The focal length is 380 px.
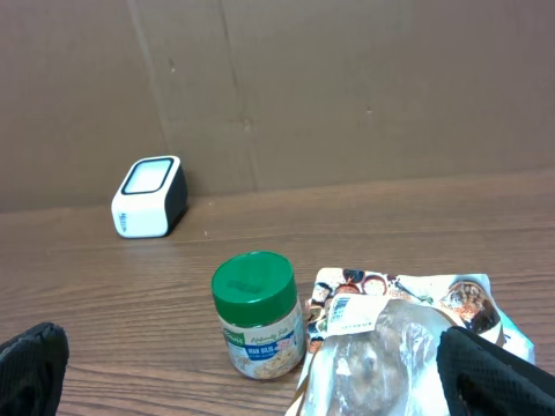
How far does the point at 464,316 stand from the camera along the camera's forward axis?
0.847ft

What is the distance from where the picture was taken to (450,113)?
55.0 centimetres

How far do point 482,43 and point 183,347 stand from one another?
1.718 ft

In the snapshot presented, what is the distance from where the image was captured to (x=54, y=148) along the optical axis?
2.289ft

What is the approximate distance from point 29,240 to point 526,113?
80.1 cm

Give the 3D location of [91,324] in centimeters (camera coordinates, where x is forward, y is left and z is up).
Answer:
(39.8, 20.2, -12.7)

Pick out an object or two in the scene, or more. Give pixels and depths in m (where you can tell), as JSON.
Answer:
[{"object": "clear bag", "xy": [374, 357]}, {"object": "jar", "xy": [257, 314], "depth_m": 0.270}]

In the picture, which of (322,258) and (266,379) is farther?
(322,258)

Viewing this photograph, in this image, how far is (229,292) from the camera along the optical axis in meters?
0.28

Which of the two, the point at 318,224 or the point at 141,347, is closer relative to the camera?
the point at 141,347

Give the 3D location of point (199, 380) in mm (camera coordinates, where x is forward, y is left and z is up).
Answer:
(312, 66, -145)

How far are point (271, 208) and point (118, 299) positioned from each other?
10.14 inches

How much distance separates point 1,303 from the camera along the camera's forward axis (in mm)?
461

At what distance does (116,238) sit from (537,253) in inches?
21.56

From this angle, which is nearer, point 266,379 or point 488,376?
point 488,376

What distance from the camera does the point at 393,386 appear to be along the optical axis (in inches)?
9.46

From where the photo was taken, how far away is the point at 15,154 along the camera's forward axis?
0.72 m

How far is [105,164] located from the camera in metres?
0.69
